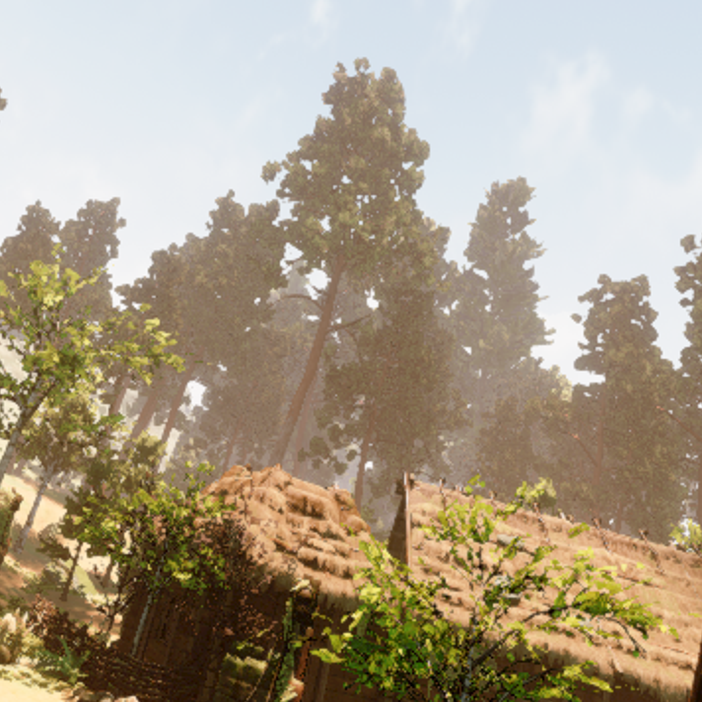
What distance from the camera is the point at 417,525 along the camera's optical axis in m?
24.6

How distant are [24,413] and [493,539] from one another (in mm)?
19693

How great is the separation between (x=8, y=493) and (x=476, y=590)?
15386mm

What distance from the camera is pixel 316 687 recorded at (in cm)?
1871

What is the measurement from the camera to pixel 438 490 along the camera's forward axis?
26.3 m

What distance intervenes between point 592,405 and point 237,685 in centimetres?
5985

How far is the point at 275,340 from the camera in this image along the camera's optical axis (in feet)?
232

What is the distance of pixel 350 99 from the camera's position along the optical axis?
6826 centimetres

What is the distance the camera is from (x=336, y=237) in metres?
59.9

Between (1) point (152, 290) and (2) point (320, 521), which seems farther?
(1) point (152, 290)

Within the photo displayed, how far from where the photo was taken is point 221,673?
549 inches

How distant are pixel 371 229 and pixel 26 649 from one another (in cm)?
4825

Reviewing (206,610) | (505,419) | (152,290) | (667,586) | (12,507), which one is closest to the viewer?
(206,610)

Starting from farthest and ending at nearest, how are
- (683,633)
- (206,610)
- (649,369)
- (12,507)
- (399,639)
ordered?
(649,369) → (683,633) → (12,507) → (206,610) → (399,639)

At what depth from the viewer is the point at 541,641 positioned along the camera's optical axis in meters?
21.2

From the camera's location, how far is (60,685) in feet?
49.0

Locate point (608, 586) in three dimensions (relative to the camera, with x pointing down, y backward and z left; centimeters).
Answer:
(246, -762, -267)

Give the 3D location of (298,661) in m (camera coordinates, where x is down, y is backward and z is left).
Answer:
(4.65, -10.23, 0.90)

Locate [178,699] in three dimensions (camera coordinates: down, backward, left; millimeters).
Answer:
(8224, -15794, 4283)

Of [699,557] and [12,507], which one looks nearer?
[12,507]

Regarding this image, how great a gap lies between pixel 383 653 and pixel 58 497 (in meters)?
49.4

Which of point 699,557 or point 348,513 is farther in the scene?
point 699,557

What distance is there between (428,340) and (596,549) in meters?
43.0
